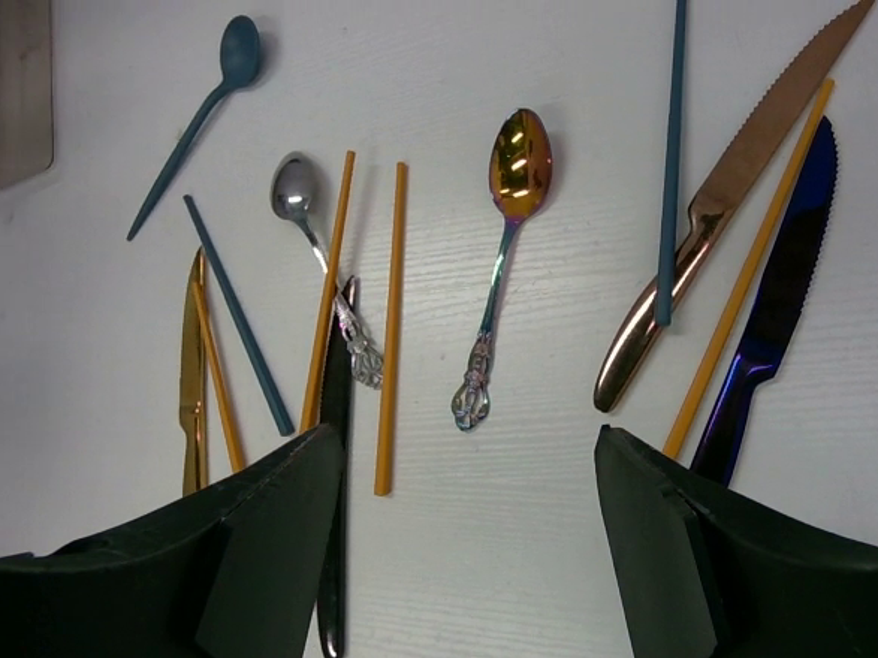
If the two objects switched spots, which would shift left in the camera's view, the copper knife located at [741, 165] or the silver spoon located at [295, 183]?
Answer: the copper knife
If the gripper is at the image centre, which way, right or left, must it move in the image to get away from the teal spoon located at [241, 38]?
Answer: right
If the teal spoon located at [241, 38] drifted to the left in the image, would it gain clearance from the copper knife located at [741, 165]?
Answer: yes
If a text caption were centered exactly between the blue knife located at [784, 287] and the silver spoon located at [295, 183], on which side of the caption would the silver spoon located at [295, 183] be: right or left?
Answer: left
